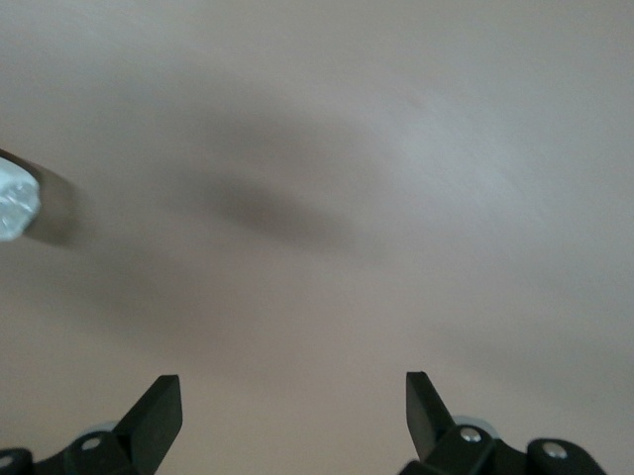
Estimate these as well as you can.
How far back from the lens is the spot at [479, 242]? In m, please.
0.340
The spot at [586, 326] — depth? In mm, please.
354
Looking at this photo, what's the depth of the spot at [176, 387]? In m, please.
0.148
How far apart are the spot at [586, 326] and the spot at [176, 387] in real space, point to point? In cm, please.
36.8
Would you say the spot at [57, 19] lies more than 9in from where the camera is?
yes
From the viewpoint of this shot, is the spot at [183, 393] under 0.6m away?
yes
